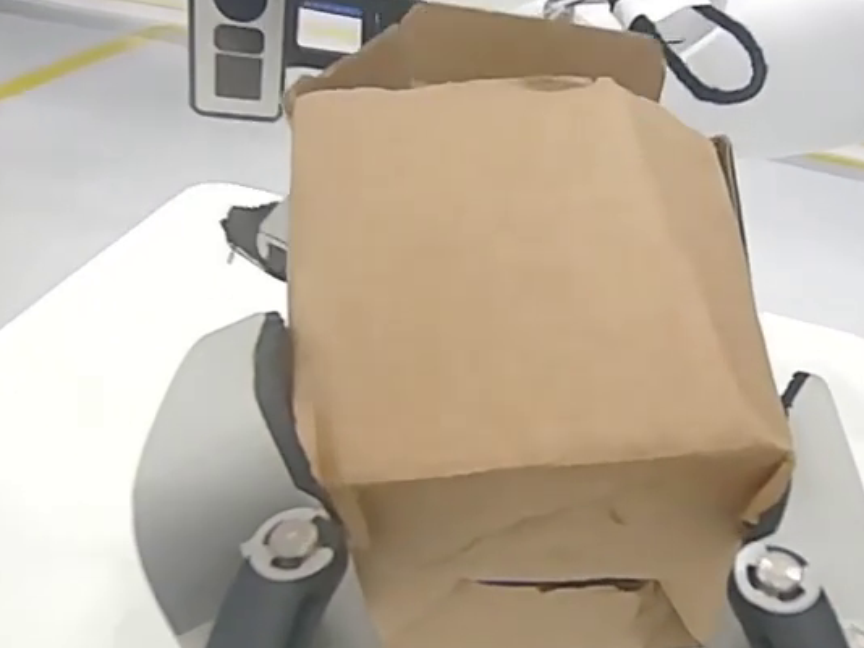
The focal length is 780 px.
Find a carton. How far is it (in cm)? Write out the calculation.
Location: (518, 297)
Opposite edges: (296, 383), (767, 354)
Size in pixels = √((767 - 296)² + (383 - 354)²) = 472 px
Physical size ≈ 6.7 cm
Depth = focal length × physical size / size in pixels = 780 × 6.7 / 472 = 11.1 cm
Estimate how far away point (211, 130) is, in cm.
220.9
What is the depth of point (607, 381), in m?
0.106
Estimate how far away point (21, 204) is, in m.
1.737
